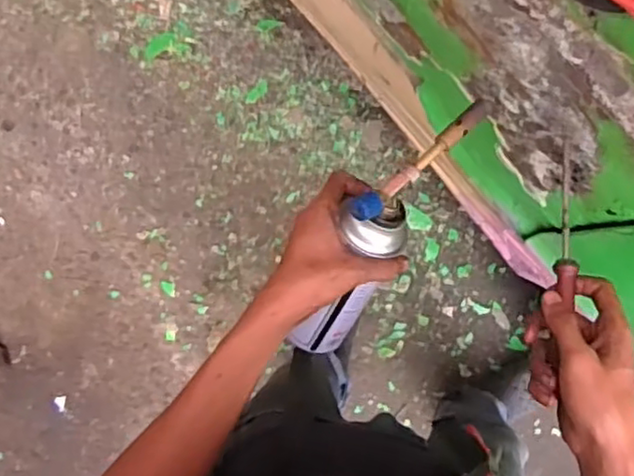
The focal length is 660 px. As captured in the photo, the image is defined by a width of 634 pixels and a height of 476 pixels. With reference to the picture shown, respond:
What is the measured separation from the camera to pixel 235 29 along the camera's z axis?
1387 millimetres

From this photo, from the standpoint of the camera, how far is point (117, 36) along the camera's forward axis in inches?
54.60

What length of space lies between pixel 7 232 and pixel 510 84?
1174mm

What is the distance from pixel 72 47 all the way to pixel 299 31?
1.549 ft

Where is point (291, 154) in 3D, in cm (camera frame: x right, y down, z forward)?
(-5.3, -17.5, 138.9)

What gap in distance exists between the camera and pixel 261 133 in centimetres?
138.9

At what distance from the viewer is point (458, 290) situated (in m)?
1.39

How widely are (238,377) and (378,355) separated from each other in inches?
36.26

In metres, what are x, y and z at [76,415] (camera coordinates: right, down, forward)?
(-0.507, 0.374, 1.398)

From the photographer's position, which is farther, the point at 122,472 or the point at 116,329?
the point at 116,329

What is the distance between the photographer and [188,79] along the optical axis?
1387mm

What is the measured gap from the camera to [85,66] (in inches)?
54.44

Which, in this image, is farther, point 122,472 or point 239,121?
point 239,121

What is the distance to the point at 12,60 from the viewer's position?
1384 mm

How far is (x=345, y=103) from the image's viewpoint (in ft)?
4.55

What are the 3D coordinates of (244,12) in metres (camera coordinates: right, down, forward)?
(-0.151, -0.470, 1.387)

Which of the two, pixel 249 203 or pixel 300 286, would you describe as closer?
pixel 300 286

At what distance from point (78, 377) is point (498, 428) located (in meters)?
0.89

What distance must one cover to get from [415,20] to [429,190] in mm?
739

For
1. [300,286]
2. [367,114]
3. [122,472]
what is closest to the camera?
[122,472]

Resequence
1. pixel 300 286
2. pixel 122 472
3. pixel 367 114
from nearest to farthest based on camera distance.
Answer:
pixel 122 472, pixel 300 286, pixel 367 114

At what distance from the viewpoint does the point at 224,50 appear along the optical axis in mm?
1387
